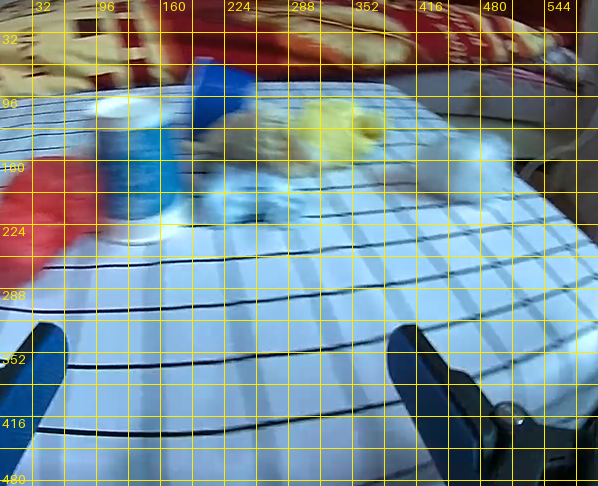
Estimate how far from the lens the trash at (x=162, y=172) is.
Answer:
Roughly 237mm
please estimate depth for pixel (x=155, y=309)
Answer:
Roughly 211mm
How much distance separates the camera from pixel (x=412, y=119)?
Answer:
Roughly 491mm
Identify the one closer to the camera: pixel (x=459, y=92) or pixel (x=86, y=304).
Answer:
Pixel (x=86, y=304)
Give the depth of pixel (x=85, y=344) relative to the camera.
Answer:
Roughly 184mm
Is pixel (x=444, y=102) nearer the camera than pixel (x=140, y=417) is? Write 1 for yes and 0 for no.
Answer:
0
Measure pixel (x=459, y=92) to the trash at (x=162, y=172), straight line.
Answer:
Roughly 710mm
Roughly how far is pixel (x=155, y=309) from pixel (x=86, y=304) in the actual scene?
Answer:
Roughly 40mm
